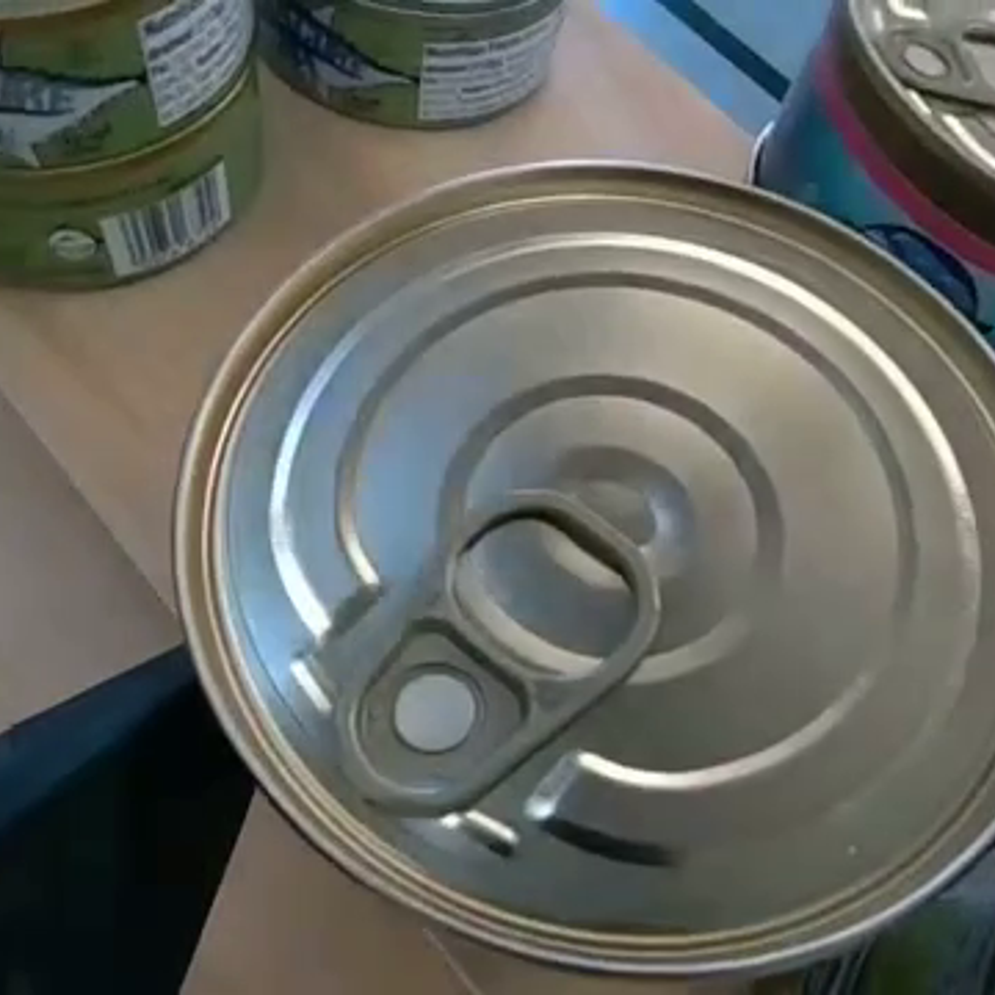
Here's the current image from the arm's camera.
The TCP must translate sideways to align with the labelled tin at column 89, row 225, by 9.8 centimeters left.
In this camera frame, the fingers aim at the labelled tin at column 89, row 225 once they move up.
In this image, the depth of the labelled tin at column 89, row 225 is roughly 17.9 centimeters.
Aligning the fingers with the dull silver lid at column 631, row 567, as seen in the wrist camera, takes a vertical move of 2.0 centimeters up.
